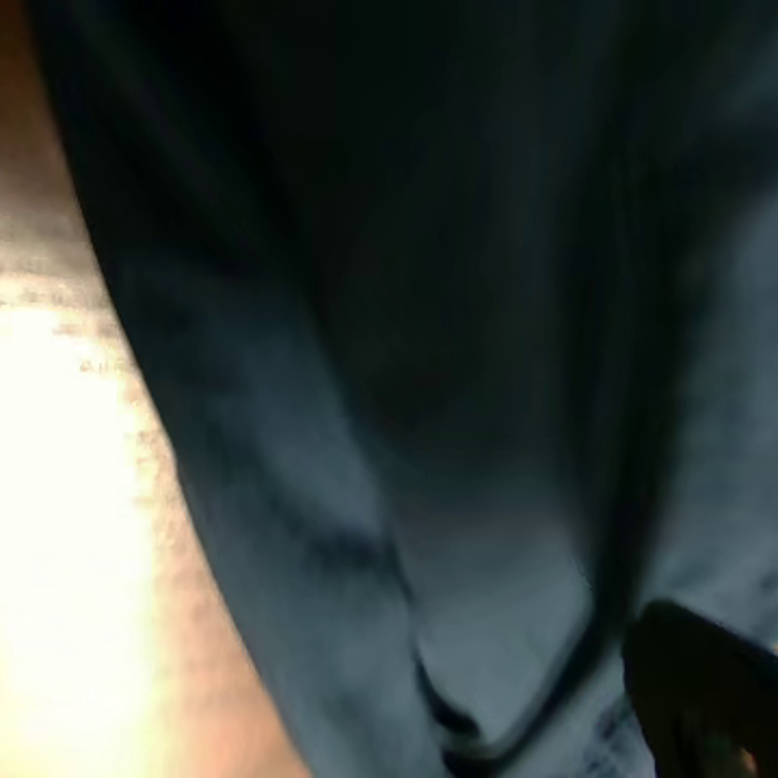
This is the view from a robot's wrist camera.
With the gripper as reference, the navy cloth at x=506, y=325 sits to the right.
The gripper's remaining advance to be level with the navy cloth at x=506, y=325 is 3.7 centimeters.
